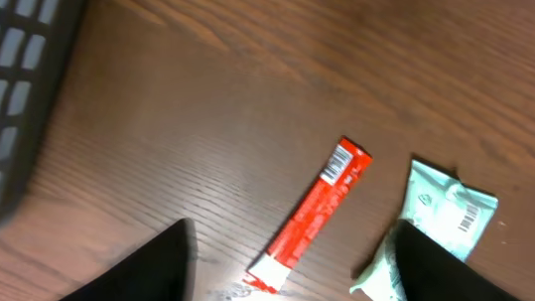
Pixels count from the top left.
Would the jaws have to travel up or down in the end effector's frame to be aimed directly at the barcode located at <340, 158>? down
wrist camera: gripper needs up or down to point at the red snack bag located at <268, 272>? down
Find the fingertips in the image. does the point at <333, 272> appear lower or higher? lower
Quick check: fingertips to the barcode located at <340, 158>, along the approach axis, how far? 171 millimeters
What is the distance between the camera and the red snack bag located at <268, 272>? 287 millimeters
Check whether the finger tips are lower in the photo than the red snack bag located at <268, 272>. no
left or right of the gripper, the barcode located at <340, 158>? right
